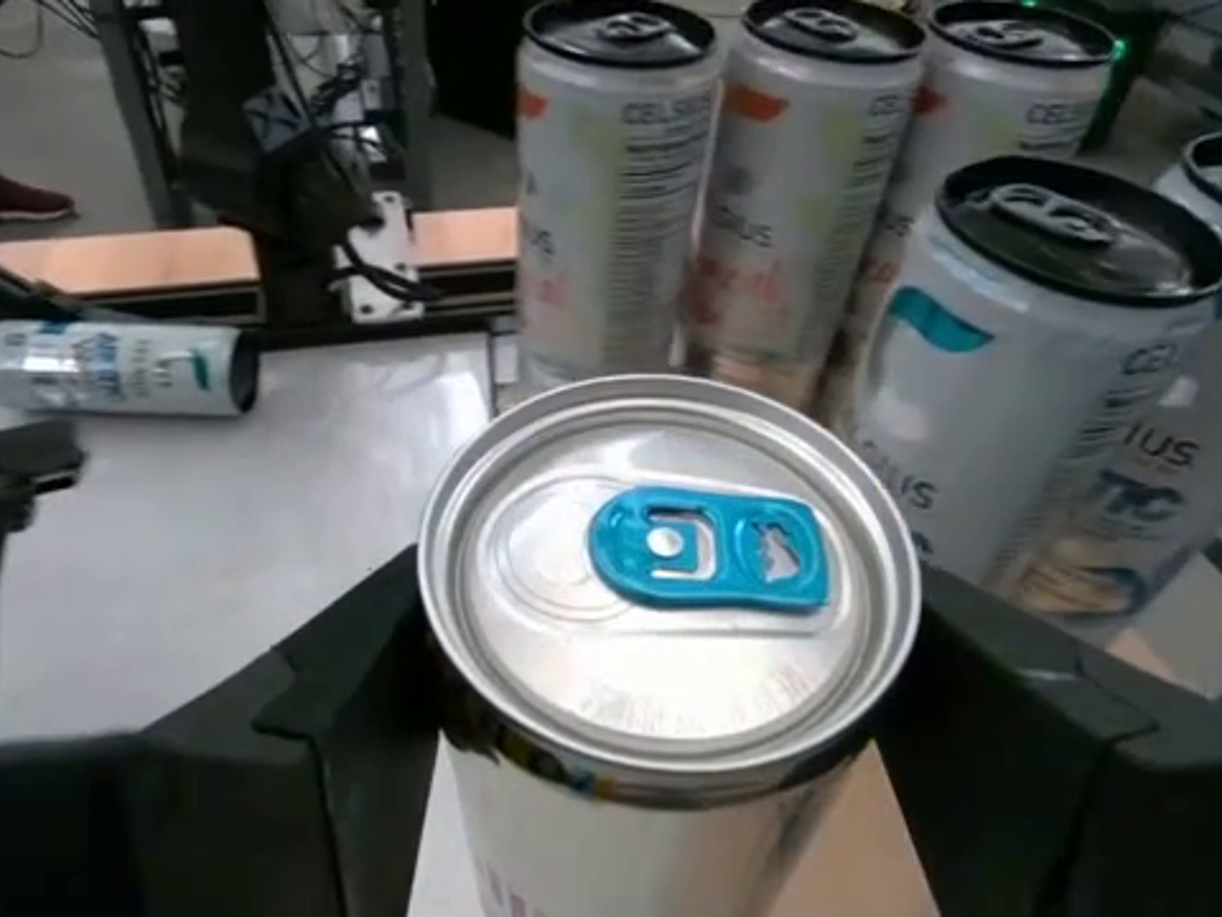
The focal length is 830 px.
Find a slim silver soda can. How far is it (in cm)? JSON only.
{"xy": [1042, 322], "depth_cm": 14.9}
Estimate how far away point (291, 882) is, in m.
0.05
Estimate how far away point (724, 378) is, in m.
0.31
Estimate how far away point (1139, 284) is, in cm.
14.9
